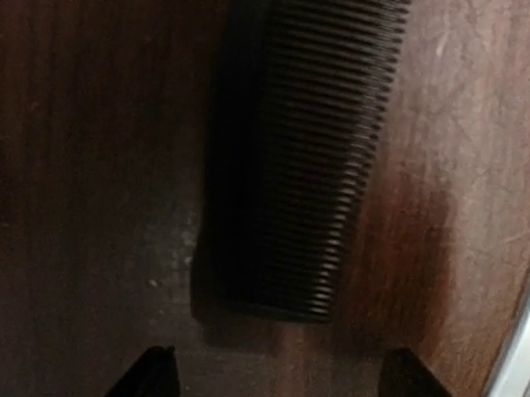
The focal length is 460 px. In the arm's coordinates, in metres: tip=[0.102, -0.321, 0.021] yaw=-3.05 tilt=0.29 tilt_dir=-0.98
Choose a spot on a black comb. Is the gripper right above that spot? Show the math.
Black comb: pixel (321, 2)
Going straight down, the gripper lands at: (287, 337)
Offset right in the image ≈ 0.007 m
Offset up in the image ≈ 0.079 m
Image right, in the arm's axes = (cos(yaw), sin(yaw)) = (cos(-3.05), sin(-3.05)) = (-0.996, -0.091)
Image up, in the arm's axes = (-sin(yaw), cos(yaw)) = (0.091, -0.996)
Move = offset right · image right + offset up · image up = 0.007 · (-0.996, -0.091) + 0.079 · (0.091, -0.996) = (0.000, -0.079) m
New position = tip + move = (0.102, -0.321) + (0.000, -0.079) = (0.102, -0.400) m
Distance to move = √(0.000² + (-0.079)²) = 0.079 m
Lined up (within 0.02 m)? 0.079 ≥ 0.02, so no
